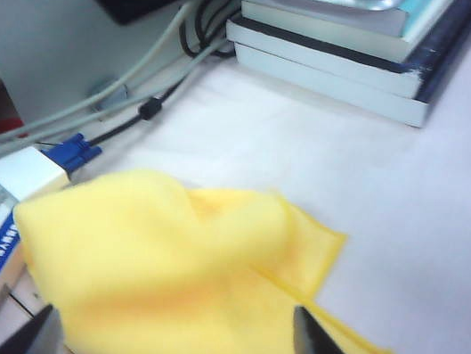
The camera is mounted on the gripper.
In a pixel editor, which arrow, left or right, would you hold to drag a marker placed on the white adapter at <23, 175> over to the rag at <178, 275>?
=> Right.
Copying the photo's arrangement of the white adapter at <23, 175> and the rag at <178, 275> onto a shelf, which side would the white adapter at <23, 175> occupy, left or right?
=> Left.
